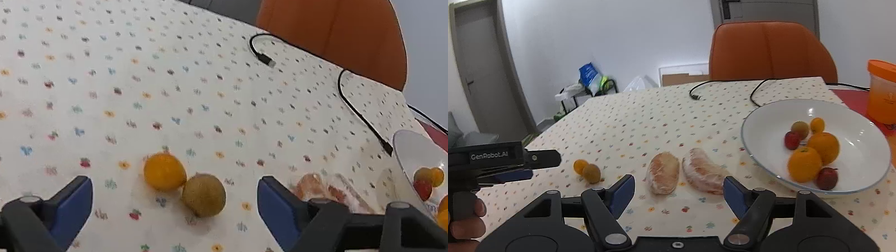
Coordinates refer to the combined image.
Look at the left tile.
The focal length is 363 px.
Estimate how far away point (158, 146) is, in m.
0.264
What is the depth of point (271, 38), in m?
0.557
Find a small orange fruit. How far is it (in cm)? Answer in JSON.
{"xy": [165, 172], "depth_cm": 22.0}
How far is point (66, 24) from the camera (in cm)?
35.9
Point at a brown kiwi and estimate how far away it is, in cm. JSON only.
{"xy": [204, 195], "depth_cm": 21.5}
